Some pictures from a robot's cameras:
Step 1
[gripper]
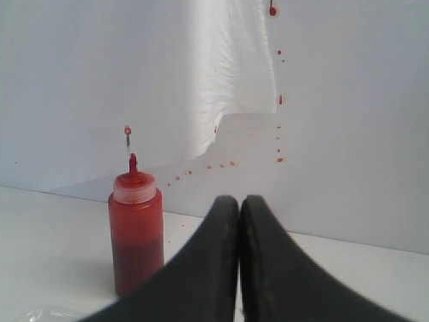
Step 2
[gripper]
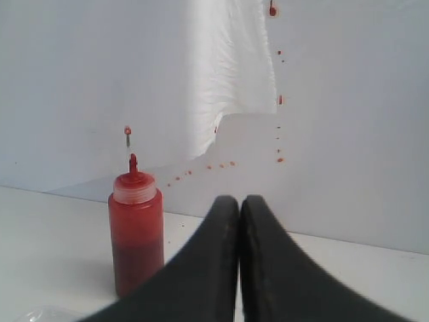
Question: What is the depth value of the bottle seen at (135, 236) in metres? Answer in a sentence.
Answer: The bottle seen at (135, 236) has a depth from the camera of 0.560 metres.

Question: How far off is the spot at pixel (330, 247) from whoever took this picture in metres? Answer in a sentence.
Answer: The estimated depth of the spot at pixel (330, 247) from the camera is 0.714 metres.

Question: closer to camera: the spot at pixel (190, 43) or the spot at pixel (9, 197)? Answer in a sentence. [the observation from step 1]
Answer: Weighing the spot at pixel (190, 43) against the spot at pixel (9, 197) for camera distance, the nearer is the spot at pixel (190, 43).

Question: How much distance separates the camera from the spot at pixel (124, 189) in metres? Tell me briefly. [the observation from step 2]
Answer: The depth of the spot at pixel (124, 189) is 0.548 metres.

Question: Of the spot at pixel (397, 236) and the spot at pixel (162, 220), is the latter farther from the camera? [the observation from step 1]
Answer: no

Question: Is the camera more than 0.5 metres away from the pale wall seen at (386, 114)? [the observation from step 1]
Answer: yes

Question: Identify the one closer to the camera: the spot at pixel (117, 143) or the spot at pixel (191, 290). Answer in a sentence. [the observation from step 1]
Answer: Measured from the camera, the closer of the spot at pixel (117, 143) and the spot at pixel (191, 290) is the spot at pixel (191, 290).

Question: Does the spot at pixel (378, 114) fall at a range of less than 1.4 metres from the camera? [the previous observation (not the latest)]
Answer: yes

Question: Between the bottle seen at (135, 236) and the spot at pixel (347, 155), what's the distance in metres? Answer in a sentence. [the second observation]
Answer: The bottle seen at (135, 236) and the spot at pixel (347, 155) sit about 0.345 metres from each other.

